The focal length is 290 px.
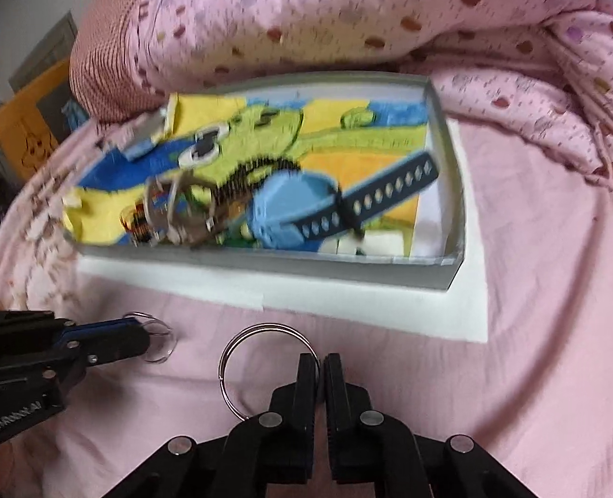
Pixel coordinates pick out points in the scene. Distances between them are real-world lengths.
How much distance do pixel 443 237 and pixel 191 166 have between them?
0.819 ft

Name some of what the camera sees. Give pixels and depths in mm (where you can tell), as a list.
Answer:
- grey tray [275,261]: 165 mm
- rolled pink quilt [370,15]
- thin silver ring [171,342]
- white foam board [370,309]: 161 mm
- larger silver ring [222,366]
- blue watch [290,214]

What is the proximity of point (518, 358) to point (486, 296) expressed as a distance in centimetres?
4.3

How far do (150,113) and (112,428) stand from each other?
0.499 meters

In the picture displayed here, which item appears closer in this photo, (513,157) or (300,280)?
(300,280)

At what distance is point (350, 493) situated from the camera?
0.099 meters

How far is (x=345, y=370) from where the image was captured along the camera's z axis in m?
0.141

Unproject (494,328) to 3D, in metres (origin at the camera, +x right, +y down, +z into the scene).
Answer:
(0.106, 0.041, 0.135)

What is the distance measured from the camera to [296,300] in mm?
173

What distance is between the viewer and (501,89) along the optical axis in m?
0.226

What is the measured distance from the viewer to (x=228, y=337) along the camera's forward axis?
164 millimetres

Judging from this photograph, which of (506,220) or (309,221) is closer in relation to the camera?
(309,221)

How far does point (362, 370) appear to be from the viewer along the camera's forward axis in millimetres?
139

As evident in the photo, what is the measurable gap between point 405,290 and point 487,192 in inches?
4.62

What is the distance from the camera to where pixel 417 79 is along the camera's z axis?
0.874 ft

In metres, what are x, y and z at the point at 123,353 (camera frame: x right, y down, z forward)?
(-0.102, 0.054, 0.130)

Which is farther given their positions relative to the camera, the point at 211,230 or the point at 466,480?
the point at 211,230

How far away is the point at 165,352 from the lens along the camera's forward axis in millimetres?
165
